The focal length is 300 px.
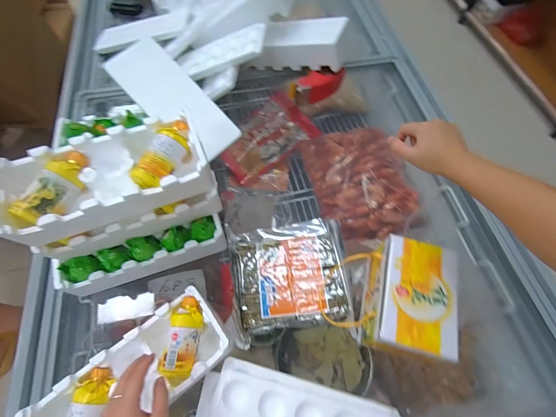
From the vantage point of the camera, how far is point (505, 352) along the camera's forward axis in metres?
0.616

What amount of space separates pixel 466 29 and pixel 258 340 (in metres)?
2.713

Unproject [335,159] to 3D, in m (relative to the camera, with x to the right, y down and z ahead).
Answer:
(0.163, -0.139, 0.846)

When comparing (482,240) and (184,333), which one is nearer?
(184,333)

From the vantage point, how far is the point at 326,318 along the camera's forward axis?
0.500 metres

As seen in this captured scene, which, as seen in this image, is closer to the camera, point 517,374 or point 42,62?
point 517,374

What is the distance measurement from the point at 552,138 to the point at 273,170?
1.983 m

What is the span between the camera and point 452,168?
0.393m

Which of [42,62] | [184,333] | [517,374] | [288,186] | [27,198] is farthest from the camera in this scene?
[42,62]

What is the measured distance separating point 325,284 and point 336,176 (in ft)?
1.193

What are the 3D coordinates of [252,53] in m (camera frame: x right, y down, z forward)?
(-0.059, -0.358, 0.686)

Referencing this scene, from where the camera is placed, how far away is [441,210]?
0.752 meters

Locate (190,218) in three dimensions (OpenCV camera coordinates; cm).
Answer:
(-15.2, 1.8, 51.4)

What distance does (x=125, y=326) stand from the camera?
0.619m

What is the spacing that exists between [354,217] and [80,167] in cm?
60.1

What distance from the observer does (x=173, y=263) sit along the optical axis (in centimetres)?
53.7

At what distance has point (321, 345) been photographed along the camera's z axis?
0.671 m

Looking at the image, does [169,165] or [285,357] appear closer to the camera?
[169,165]

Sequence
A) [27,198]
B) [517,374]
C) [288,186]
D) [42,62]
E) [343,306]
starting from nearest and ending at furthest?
[27,198] → [343,306] → [517,374] → [288,186] → [42,62]

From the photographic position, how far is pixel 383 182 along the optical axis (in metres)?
0.804

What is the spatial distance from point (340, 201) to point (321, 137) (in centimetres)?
22.7

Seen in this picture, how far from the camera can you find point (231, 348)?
0.496 m

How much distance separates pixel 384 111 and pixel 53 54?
4.298 feet
